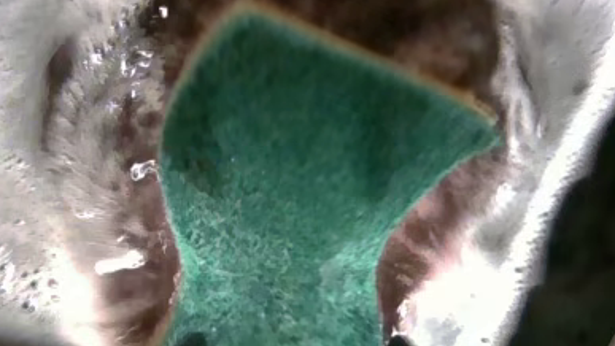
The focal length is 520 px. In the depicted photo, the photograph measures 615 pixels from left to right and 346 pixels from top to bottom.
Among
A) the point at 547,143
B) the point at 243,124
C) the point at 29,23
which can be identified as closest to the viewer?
the point at 243,124

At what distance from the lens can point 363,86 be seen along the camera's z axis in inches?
3.93

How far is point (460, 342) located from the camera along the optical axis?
163 millimetres

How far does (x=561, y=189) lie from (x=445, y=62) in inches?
2.05

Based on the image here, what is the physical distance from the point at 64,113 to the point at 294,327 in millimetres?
78

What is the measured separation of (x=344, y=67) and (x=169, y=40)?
0.049 m

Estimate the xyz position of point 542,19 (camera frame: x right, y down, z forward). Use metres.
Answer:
(0.059, -0.039, 0.132)

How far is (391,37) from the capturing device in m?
0.130

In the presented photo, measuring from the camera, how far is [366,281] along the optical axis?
0.105 meters

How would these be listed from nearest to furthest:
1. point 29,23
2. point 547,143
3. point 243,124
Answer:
1. point 243,124
2. point 29,23
3. point 547,143

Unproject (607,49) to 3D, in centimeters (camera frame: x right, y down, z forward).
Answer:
(7.8, -3.2, 13.6)

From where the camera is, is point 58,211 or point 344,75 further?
point 58,211

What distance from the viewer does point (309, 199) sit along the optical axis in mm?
101

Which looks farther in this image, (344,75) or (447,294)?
(447,294)

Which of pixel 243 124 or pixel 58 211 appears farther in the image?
pixel 58 211

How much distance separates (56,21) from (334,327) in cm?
9.4

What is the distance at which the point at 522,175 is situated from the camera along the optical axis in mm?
146

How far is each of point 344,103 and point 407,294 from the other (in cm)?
7.9

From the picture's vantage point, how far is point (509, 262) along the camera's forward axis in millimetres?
155

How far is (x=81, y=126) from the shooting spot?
0.422 feet

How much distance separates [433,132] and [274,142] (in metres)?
0.032

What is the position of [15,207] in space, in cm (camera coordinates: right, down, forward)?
(-7.7, 0.9, 13.3)

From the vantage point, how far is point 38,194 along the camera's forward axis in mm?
133
